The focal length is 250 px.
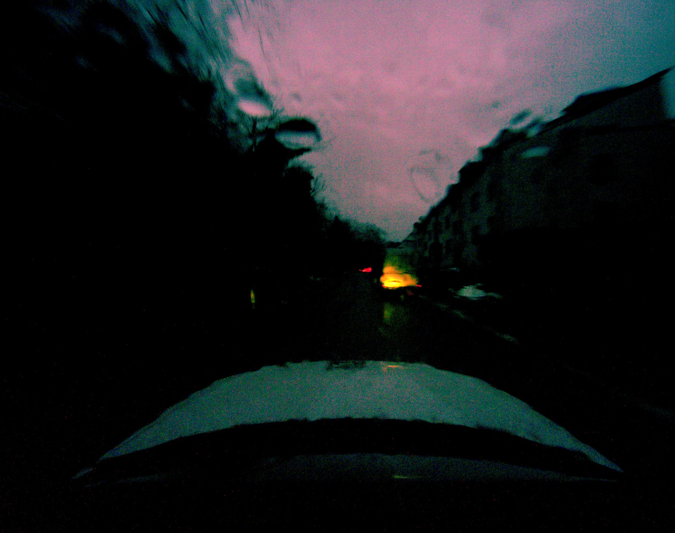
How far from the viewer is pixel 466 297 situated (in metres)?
11.9

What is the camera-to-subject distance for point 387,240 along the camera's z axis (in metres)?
13.0

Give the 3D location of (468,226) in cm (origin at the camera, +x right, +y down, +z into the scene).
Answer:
(1146, -343, 2300)

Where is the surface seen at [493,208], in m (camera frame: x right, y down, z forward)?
(10.93, -4.02, 18.27)

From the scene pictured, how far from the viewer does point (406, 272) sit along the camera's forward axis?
12.9 m

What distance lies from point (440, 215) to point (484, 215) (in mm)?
12343

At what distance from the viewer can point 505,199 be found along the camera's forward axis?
55.4 feet

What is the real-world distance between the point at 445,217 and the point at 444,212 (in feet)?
2.19

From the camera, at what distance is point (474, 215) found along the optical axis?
21484 millimetres

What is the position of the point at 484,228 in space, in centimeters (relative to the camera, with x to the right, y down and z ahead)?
(1109, -279, 1972)

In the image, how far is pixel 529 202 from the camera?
16.7m

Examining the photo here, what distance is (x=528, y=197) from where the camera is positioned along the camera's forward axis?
16.7m

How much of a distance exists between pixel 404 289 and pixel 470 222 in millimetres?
13586

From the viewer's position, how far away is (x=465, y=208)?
927 inches

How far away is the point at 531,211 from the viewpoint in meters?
16.6
